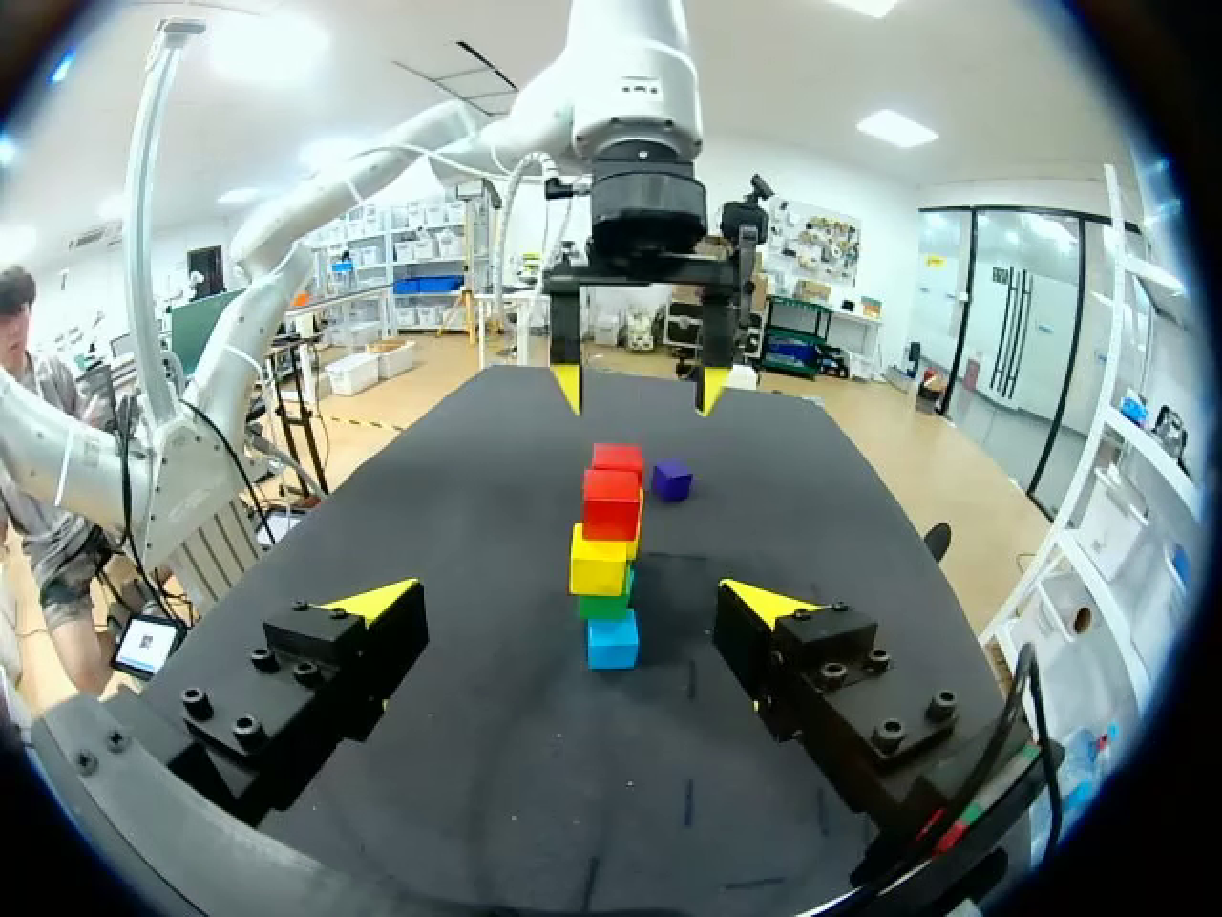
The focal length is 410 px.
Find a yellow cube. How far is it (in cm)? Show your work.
Pixel: (596, 562)
Endpoints: (571, 558), (628, 566)
Size in pixels = √((628 - 571)² + (566 - 558)²) = 58 px
Real size ≈ 3.1 cm
Distance from the camera = focal length × real size / size in pixels = 410 × 3.1 / 58 = 21.9 cm
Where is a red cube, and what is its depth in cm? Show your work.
Pixel: (608, 491)
Endpoints: (609, 538), (612, 470)
Size in pixels = √((612 - 609)² + (538 - 470)²) = 68 px
Real size ≈ 3.9 cm
Distance from the camera = focal length × real size / size in pixels = 410 × 3.9 / 68 = 23.5 cm
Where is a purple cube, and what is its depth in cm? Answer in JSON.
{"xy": [673, 476], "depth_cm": 40.1}
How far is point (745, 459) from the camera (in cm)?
49.6
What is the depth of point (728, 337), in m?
0.262
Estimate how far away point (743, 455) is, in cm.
50.7
